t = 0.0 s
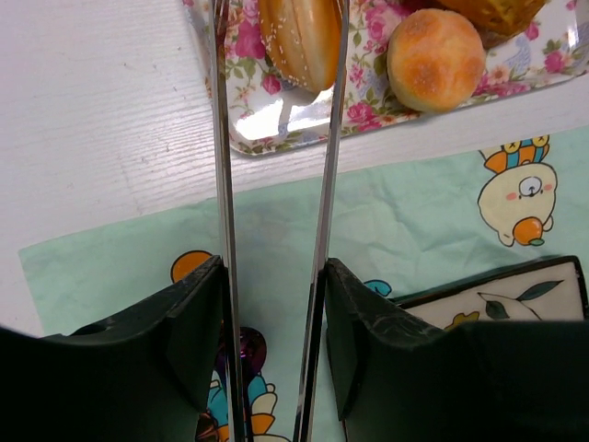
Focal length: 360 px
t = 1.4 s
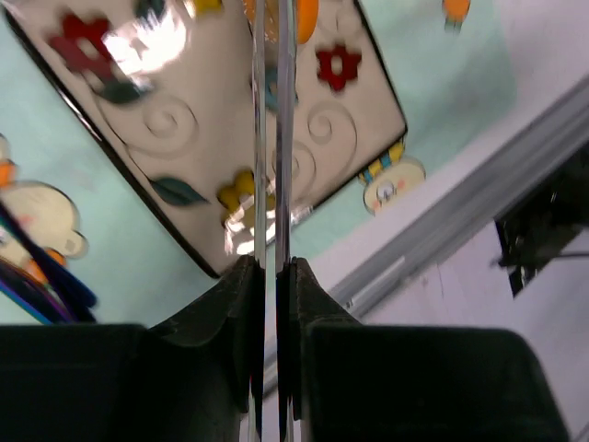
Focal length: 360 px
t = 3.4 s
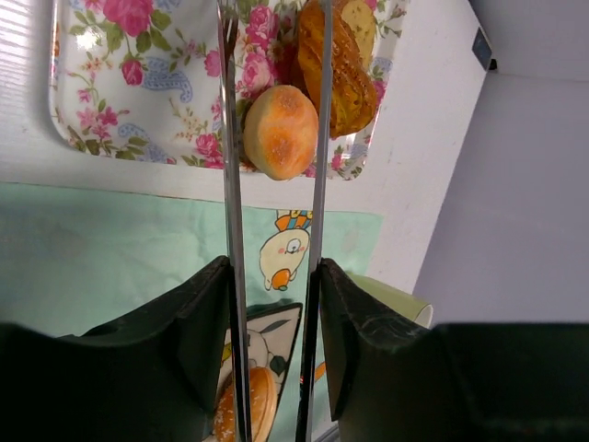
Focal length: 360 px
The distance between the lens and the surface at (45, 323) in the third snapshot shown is 206 mm.
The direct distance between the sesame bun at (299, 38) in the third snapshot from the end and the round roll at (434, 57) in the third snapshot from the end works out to 85 mm.
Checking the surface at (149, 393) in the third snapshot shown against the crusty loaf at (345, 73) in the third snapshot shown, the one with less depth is the surface at (149, 393) in the third snapshot shown.
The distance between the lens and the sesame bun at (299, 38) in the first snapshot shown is 200 mm.
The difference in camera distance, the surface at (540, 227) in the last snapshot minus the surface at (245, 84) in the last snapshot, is 389 mm.
